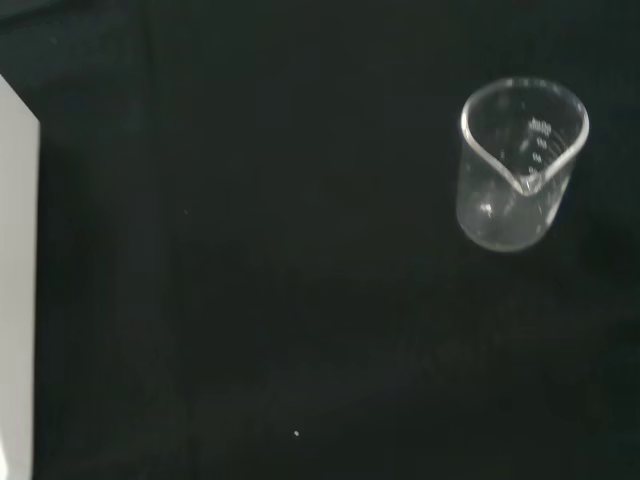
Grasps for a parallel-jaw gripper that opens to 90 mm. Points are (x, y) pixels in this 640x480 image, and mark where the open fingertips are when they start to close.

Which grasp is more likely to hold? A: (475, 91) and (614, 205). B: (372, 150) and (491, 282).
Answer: A

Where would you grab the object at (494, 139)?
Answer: [[437, 140], [601, 172]]

